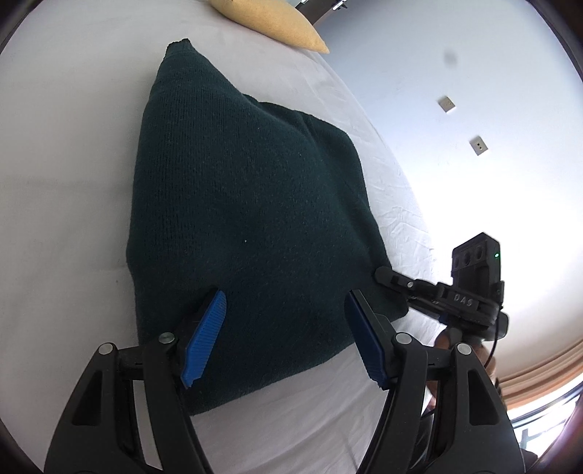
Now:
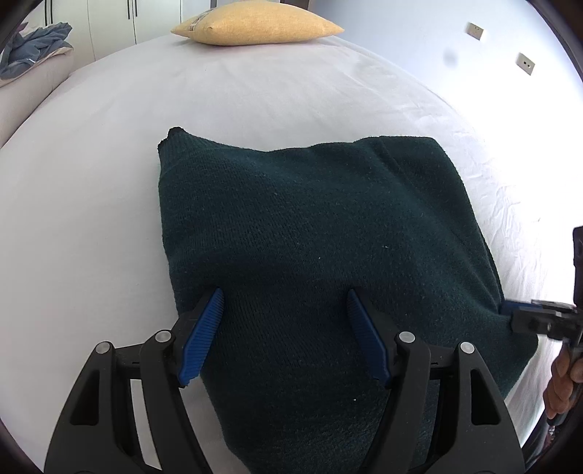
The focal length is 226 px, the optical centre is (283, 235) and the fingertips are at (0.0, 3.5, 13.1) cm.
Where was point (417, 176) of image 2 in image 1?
[327, 145]
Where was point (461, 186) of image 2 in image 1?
[358, 167]
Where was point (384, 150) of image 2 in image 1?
[309, 121]
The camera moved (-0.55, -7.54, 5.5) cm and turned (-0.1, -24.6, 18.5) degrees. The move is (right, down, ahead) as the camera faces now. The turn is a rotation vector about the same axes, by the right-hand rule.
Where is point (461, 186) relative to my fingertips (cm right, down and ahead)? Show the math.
Same point in image 1: (358, 167)
Lens distortion: too large to triangulate
Estimated depth: about 15.3 cm
Right of the camera: about 15.9 cm
Down from the camera: about -4.4 cm
Offset = (right, down, depth) - fingertips = (15.9, -4.4, 15.3) - (0.0, 3.5, 13.1) = (15.9, -7.9, 2.2) cm
Would the fingertips close on that exact spot? no
